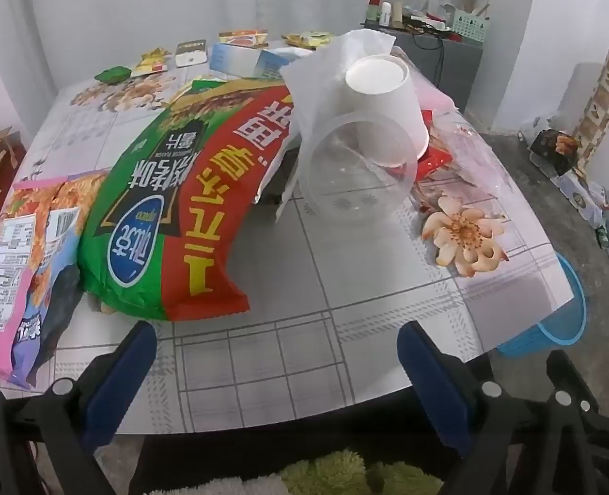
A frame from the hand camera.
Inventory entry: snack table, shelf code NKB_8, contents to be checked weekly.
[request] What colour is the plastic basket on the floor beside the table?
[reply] Light blue
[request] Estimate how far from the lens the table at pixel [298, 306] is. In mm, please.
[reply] approx. 189 millimeters
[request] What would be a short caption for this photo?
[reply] Snack bags and cups on a cluttered table
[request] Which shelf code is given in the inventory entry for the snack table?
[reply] The shelf code given is NKB_8.
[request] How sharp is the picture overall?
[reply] The picture is a little soft and grainy, though the large print on the packaging can still be made out.
